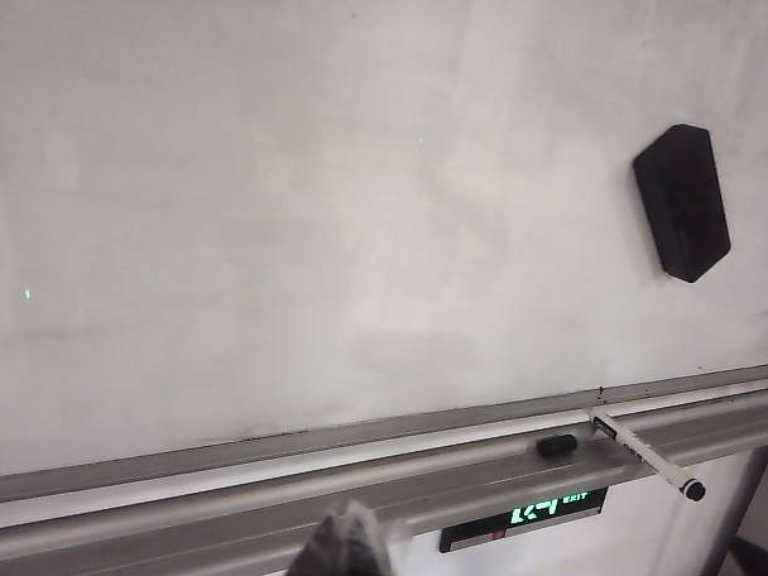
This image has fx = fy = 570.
<question>Do I correct left or right to get aligned with the whiteboard at <272, 217>? Tell me briefly.</question>
<answer>The side of the gripper that the whiteboard at <272, 217> is on is the left.</answer>
<question>What's the distance from my viewpoint to the whiteboard at <272, 217>? Use centimeters. Tell me briefly.</question>
<answer>From the lens, the whiteboard at <272, 217> is about 32.4 centimetres away.</answer>
